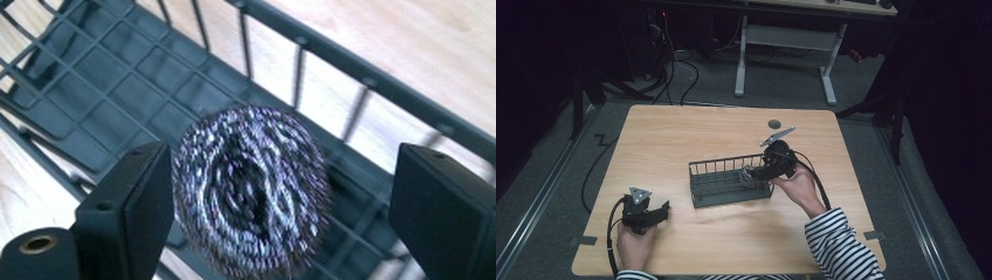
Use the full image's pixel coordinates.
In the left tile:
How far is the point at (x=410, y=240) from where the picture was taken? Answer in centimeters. ~9.3 centimeters.
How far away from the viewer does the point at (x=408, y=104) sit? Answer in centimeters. ~12.1 centimeters.
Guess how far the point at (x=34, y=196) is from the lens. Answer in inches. ~8.9 inches.
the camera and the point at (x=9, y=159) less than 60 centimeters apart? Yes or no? Yes.
